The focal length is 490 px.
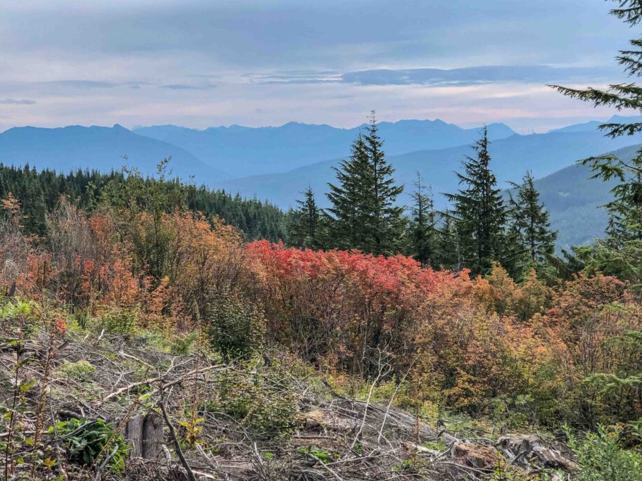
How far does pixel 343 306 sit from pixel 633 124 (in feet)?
21.0

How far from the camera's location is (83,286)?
1012 centimetres

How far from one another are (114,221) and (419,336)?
27.8ft

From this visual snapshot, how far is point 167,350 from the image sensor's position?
7.15 meters

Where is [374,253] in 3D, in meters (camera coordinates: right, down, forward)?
(3.25, 0.78, 29.55)

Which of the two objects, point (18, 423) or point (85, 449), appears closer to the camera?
point (18, 423)

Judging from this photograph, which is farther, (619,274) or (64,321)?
(619,274)

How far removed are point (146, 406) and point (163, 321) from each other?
690 cm

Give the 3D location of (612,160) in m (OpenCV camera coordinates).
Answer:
(4.47, -1.23, 7.57)

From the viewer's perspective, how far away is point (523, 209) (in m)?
33.7

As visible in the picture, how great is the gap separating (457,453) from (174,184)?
15713 millimetres

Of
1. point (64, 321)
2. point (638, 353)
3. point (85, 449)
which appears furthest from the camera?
point (638, 353)

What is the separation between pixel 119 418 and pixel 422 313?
817cm

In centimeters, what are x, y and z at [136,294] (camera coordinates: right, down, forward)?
(-384, 113, 1011)

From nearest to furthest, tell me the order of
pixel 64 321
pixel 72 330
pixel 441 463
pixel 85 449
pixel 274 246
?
pixel 85 449, pixel 441 463, pixel 64 321, pixel 72 330, pixel 274 246

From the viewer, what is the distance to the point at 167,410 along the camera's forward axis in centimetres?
388

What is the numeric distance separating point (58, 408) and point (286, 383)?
2563 millimetres

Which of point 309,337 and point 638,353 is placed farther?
point 309,337

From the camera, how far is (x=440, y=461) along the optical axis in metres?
4.29

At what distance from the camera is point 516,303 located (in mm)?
14824

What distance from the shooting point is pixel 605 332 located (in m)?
8.87

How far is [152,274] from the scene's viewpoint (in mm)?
12145

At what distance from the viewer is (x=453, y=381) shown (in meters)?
9.35
